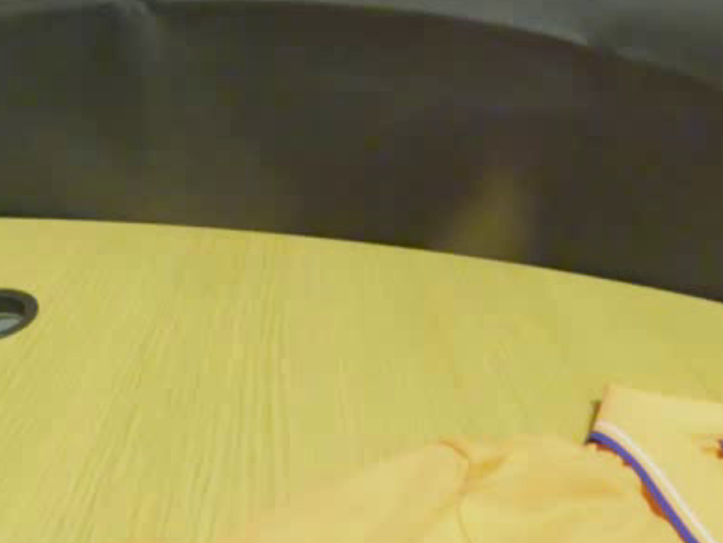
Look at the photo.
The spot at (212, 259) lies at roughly 36.5 cm from the camera.
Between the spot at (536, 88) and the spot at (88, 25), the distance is 31.6 cm.
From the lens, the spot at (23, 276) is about 30.8 cm away.
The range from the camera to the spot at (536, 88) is 40.2 cm.
